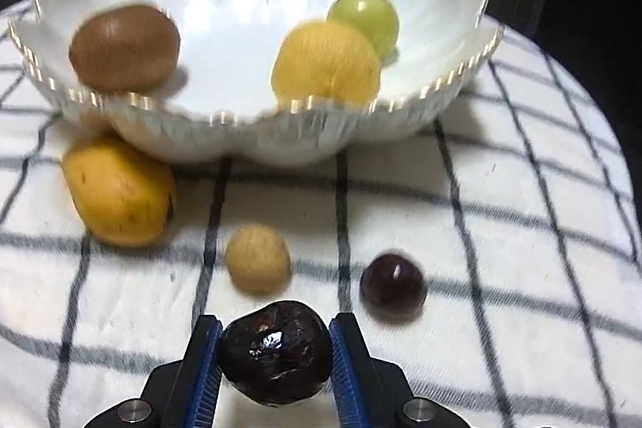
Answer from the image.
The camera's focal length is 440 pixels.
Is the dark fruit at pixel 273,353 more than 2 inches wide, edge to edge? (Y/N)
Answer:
N
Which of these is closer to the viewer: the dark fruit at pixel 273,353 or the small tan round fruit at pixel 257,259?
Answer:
dark fruit
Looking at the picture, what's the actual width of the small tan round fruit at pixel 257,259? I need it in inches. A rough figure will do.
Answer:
1
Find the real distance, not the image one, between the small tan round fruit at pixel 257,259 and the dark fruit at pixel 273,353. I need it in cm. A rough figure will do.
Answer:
7
